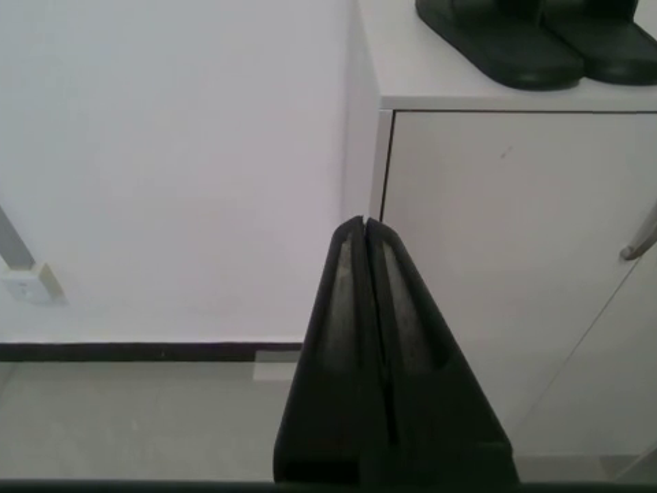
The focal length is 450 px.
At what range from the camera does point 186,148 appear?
521 mm

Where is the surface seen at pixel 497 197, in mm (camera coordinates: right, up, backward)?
(108, 31, -287)

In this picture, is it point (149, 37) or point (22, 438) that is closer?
point (149, 37)

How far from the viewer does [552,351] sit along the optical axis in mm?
422

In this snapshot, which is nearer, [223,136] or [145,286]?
[223,136]

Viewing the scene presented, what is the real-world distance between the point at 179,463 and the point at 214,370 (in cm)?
16.2

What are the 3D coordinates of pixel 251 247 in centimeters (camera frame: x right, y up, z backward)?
(-11.1, -0.1, -62.7)

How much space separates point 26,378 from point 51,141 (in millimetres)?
488

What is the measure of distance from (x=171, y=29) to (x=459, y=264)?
35.8 cm

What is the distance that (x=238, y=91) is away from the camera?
1.574 ft

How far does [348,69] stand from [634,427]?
55.9 cm

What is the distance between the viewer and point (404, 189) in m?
0.277

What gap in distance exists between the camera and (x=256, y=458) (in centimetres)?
70.2

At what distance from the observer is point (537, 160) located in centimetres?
27.1

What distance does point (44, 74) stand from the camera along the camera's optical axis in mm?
459

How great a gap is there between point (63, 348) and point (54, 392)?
2.98 inches

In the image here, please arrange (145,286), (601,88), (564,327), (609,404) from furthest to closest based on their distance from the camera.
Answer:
(145,286)
(609,404)
(564,327)
(601,88)

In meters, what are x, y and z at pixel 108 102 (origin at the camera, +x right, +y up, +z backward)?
(-0.240, 0.157, -0.480)

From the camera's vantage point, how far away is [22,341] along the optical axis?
75.5 centimetres

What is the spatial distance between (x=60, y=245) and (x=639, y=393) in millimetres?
752

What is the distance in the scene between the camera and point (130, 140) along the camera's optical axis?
0.511 metres

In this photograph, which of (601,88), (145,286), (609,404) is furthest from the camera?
(145,286)
